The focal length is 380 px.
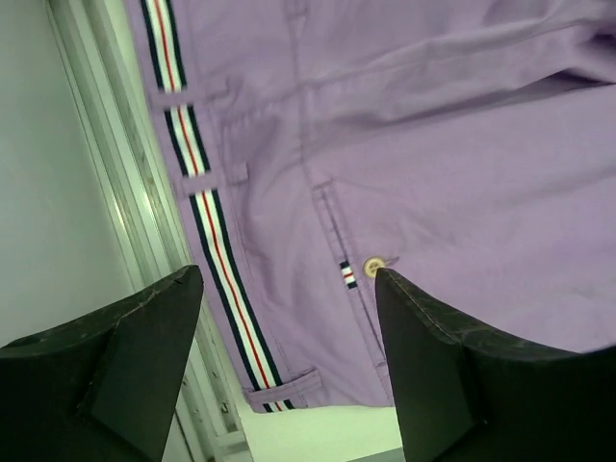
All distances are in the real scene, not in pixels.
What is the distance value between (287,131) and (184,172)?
7.5 cm

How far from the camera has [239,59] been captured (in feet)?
0.818

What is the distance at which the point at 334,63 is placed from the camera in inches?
9.69

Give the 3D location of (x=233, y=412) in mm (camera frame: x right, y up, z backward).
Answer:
(-53, -139, -294)

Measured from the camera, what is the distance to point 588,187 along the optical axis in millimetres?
257

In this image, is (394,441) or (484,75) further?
(394,441)

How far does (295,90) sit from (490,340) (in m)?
0.213

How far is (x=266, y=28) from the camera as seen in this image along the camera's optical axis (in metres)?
0.248

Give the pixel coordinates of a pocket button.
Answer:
(373, 266)

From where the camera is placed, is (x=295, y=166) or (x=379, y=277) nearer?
(x=379, y=277)

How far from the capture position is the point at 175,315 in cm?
12.1

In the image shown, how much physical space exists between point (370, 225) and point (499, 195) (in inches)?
3.56

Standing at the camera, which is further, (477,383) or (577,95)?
(577,95)

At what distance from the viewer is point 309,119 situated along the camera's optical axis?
250 mm

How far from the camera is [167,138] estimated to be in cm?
25.2

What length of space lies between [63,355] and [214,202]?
198 millimetres

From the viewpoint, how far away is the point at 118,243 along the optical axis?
281 mm

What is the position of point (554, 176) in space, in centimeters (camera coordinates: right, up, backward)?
(17.4, 4.0, -25.6)
